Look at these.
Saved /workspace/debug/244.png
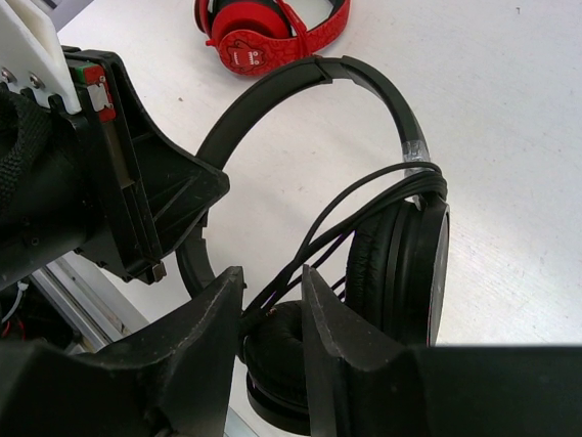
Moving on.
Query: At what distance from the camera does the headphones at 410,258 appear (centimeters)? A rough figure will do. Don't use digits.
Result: Fifteen centimetres
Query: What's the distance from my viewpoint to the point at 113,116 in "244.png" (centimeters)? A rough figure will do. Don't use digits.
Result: Fifteen centimetres
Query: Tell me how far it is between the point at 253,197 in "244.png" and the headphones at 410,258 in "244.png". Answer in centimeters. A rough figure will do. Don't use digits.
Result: Twenty-nine centimetres
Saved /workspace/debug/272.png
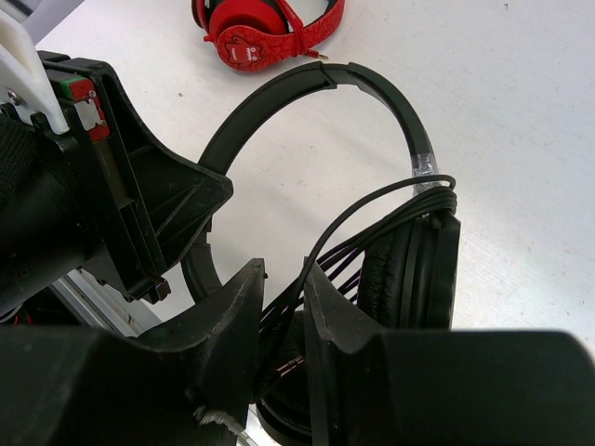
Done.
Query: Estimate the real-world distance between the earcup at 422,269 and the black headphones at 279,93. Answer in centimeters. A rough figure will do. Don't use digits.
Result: Thirteen centimetres
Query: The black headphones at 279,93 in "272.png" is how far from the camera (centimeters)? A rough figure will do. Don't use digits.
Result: Twenty centimetres
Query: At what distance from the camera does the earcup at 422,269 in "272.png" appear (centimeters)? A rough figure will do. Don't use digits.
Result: Fourteen centimetres
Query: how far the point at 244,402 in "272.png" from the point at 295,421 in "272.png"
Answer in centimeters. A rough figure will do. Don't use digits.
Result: Four centimetres
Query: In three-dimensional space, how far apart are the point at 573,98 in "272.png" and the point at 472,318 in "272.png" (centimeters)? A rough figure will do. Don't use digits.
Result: Twenty-six centimetres
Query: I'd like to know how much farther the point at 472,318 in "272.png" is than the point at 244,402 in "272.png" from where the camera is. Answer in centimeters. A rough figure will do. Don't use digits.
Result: Twenty-two centimetres
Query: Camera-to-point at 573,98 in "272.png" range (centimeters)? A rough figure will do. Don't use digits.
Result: Thirty-eight centimetres
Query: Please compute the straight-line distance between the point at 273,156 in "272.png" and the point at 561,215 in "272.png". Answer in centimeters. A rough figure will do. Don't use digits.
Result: Thirty centimetres
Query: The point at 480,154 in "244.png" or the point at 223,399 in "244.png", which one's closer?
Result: The point at 223,399 in "244.png"
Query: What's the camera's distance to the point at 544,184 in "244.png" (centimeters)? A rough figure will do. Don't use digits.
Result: Thirty-nine centimetres
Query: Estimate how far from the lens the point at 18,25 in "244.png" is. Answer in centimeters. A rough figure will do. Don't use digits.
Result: Twelve centimetres
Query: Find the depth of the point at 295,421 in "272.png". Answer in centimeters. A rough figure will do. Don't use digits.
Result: Fifteen centimetres
